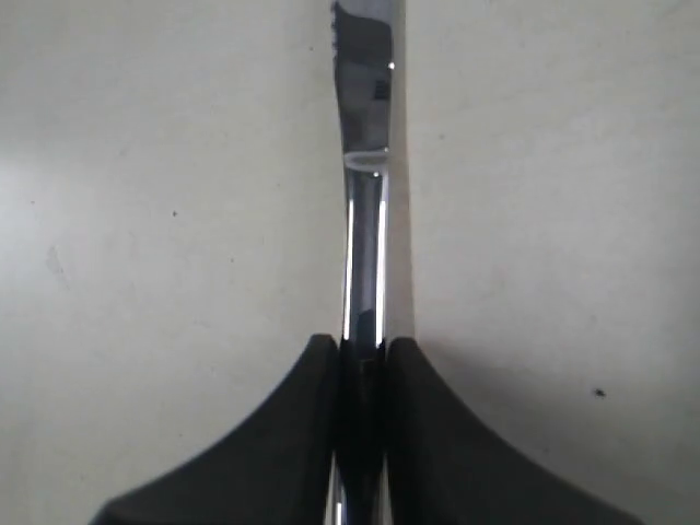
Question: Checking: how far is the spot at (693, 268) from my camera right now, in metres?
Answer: 0.101

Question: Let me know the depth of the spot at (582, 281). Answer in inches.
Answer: 4.4

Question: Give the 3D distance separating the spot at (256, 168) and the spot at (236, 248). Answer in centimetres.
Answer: 2.6

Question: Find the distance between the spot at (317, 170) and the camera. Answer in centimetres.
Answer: 15.4

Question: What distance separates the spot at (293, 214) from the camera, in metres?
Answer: 0.158

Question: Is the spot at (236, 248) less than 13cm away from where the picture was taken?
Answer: No

